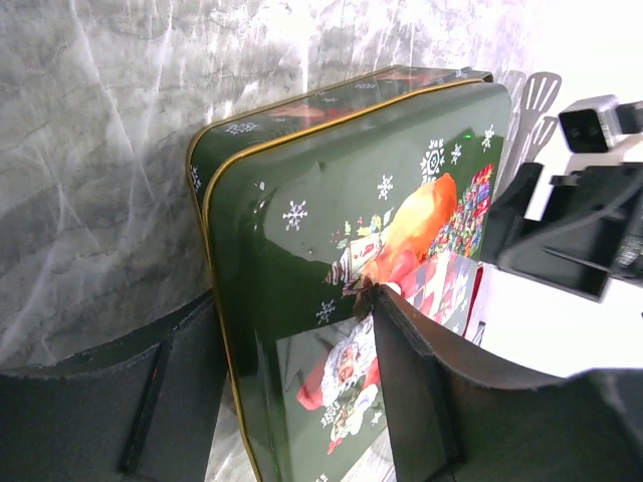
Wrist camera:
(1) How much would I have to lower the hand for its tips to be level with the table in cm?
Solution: about 3.8 centimeters
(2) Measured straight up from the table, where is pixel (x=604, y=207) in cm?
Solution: about 12.6 centimeters
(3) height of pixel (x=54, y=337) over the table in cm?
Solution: about 0.0 centimeters
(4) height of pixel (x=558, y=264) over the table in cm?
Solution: about 11.1 centimeters
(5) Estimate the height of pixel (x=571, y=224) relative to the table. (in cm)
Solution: about 11.1 centimeters
